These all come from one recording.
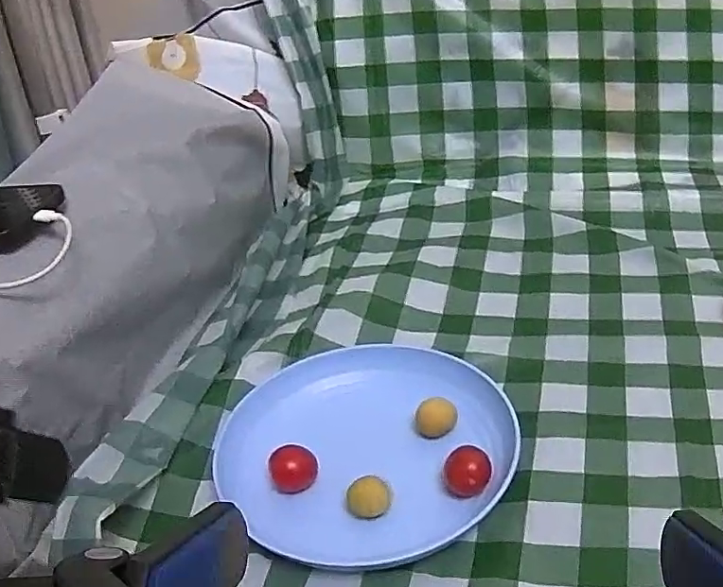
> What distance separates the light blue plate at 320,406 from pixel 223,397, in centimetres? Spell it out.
Seven centimetres
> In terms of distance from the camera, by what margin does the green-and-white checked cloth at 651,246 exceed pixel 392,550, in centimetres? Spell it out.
Twenty-three centimetres
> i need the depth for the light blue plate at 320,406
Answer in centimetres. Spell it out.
Fifty-one centimetres
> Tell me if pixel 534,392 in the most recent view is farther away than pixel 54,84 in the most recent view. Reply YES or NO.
NO
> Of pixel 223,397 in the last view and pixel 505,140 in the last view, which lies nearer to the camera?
Pixel 223,397 in the last view
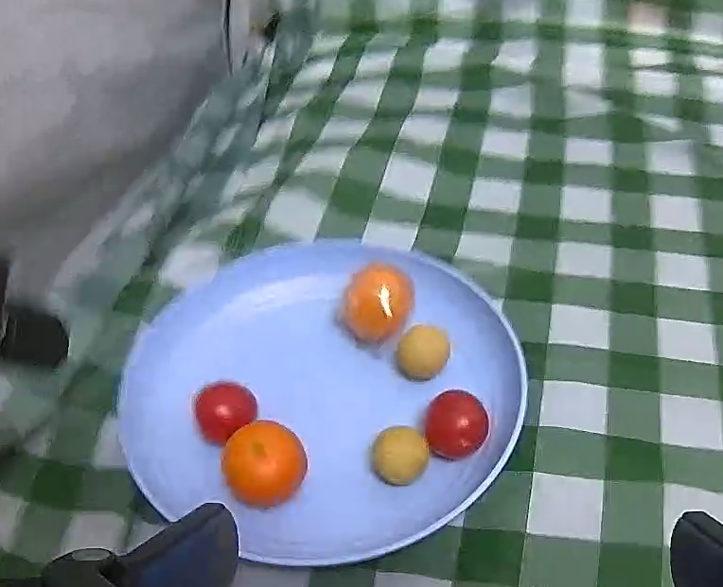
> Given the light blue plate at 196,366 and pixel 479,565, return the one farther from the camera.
The light blue plate at 196,366
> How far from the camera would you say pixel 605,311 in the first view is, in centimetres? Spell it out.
Fifty-six centimetres
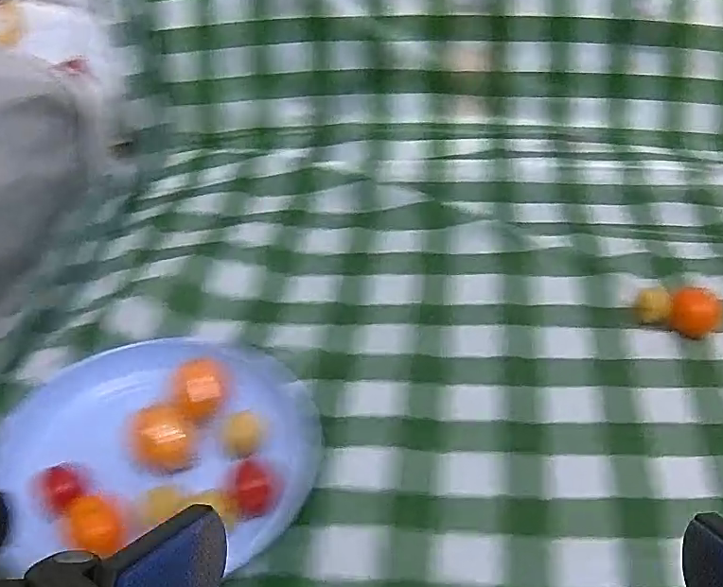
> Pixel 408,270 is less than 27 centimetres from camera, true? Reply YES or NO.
NO
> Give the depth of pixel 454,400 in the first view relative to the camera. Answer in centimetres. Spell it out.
Forty-nine centimetres
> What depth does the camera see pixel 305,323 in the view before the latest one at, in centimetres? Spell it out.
Thirty-nine centimetres
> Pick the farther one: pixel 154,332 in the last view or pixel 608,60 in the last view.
Pixel 608,60 in the last view
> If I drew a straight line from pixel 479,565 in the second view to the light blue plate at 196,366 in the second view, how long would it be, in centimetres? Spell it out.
Eighteen centimetres
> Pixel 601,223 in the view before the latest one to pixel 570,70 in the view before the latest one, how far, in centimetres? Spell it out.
Twenty centimetres
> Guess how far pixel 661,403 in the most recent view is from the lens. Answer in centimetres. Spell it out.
Forty-one centimetres
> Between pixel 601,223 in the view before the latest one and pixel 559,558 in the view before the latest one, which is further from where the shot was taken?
Pixel 601,223 in the view before the latest one
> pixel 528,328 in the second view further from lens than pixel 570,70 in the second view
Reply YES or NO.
NO
